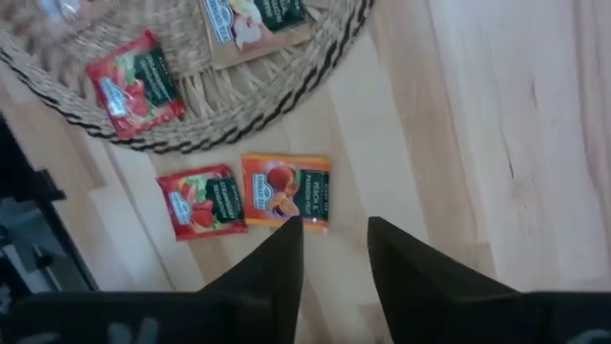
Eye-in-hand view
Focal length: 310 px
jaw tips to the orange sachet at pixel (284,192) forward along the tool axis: 14.3cm.
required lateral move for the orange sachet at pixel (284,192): Left.
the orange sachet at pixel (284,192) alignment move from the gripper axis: Left by 2.9cm, down by 5.1cm.
